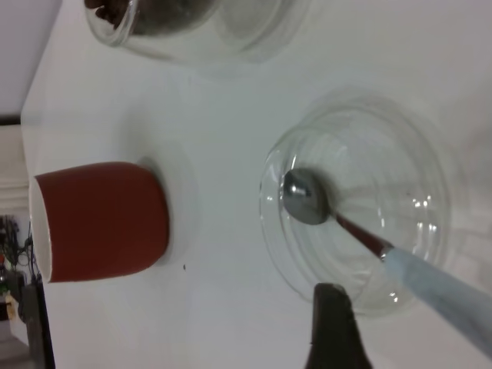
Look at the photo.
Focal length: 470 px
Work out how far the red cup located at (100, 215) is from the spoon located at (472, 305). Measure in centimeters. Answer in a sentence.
The distance of the red cup located at (100, 215) from the spoon located at (472, 305) is about 25.1 cm.
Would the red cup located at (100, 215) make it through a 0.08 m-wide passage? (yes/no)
no
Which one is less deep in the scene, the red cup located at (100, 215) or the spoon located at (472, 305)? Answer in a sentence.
Comparing the red cup located at (100, 215) with the spoon located at (472, 305), the nearer to the camera is the spoon.
